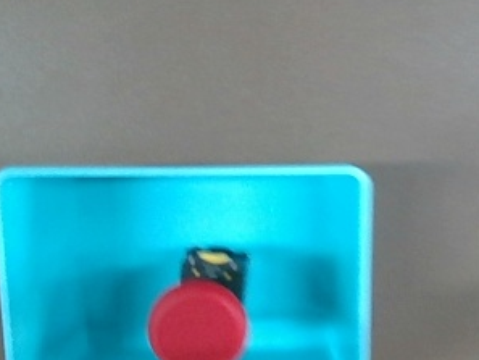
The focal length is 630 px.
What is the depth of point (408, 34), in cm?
29.5
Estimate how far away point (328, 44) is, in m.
0.295
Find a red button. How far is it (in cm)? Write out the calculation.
Location: (199, 320)
Edge pixels: (149, 328), (247, 328)
Size in pixels = 247 - 149 = 98 px
Actual size ≈ 3.7 cm
Depth = focal length × actual size / size in pixels = 630 × 3.7 / 98 = 23.8 cm
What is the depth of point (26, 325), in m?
0.251
